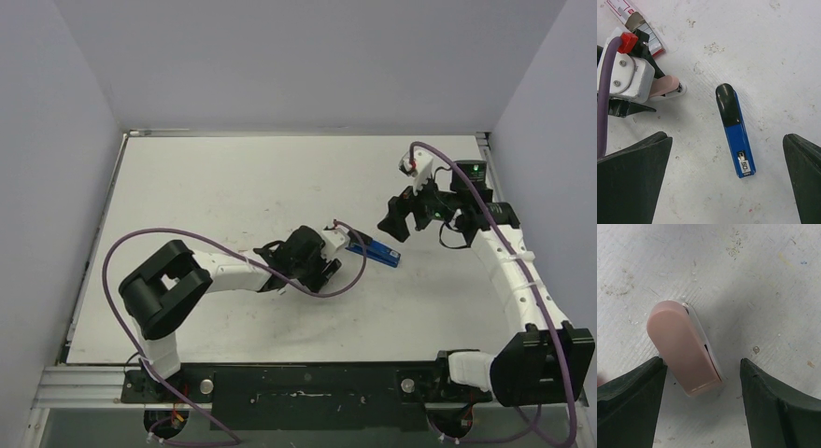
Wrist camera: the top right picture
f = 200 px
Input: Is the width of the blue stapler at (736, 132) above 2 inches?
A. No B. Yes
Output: A.
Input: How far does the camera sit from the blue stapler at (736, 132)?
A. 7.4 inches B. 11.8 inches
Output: B.
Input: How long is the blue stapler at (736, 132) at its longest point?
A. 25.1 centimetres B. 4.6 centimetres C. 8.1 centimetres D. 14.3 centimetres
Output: D.
